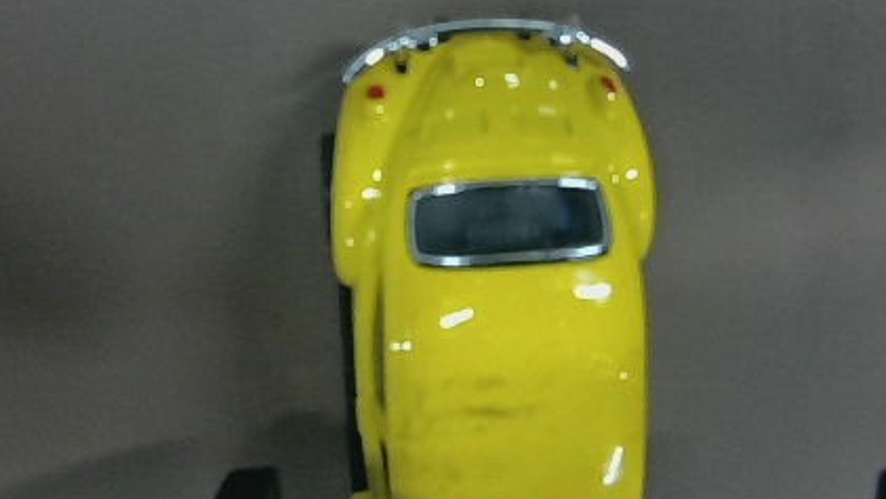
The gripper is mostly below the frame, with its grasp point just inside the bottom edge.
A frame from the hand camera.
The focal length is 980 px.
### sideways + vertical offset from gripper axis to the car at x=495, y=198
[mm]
left: 12, up: 53

